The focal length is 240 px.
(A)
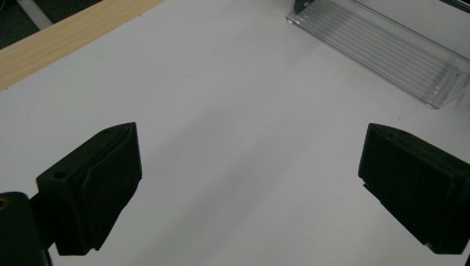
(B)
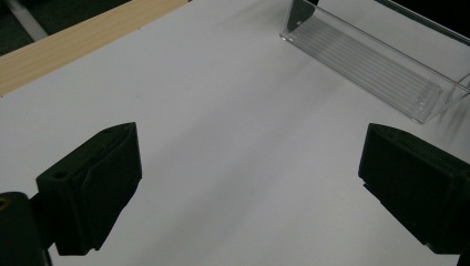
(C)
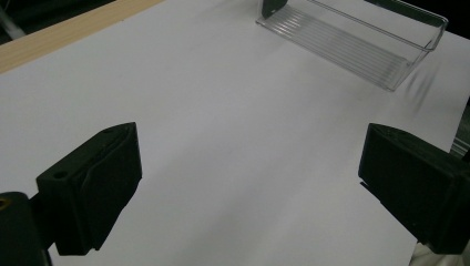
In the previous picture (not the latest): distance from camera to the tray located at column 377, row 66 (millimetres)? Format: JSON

{"estimate_mm": 378}

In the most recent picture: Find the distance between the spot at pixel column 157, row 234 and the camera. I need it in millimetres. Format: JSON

{"estimate_mm": 218}

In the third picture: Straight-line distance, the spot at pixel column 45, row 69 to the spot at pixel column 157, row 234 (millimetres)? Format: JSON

{"estimate_mm": 279}

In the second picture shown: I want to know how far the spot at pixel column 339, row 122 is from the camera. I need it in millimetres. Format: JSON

{"estimate_mm": 319}

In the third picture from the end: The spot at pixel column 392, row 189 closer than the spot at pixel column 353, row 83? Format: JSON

{"estimate": true}

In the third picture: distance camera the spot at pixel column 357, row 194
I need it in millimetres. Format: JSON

{"estimate_mm": 254}

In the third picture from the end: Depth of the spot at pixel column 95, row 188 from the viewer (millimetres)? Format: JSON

{"estimate_mm": 65}

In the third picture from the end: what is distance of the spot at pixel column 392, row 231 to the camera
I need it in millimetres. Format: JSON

{"estimate_mm": 242}

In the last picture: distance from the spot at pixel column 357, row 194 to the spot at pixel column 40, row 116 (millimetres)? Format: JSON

{"estimate_mm": 369}

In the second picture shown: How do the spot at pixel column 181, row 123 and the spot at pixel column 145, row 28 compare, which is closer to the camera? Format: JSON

{"estimate": "spot at pixel column 181, row 123"}

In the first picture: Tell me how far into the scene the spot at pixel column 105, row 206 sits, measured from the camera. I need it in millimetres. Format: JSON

{"estimate_mm": 69}

